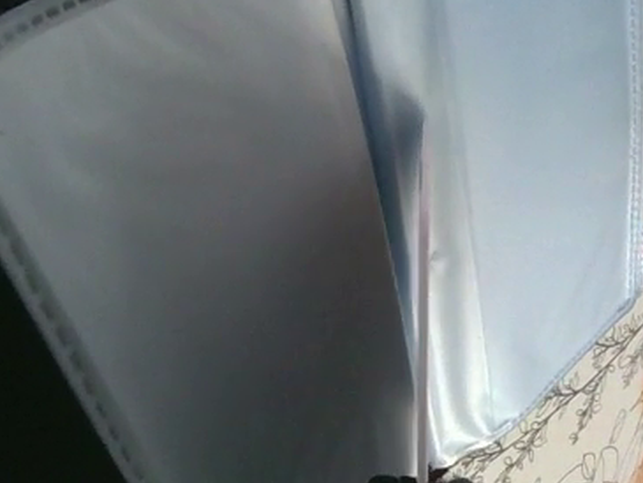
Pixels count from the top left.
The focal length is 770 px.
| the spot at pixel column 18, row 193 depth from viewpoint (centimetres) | 7.7 |
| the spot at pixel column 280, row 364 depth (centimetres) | 10.2 |
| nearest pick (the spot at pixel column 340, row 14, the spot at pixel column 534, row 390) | spot at pixel column 340, row 14 |
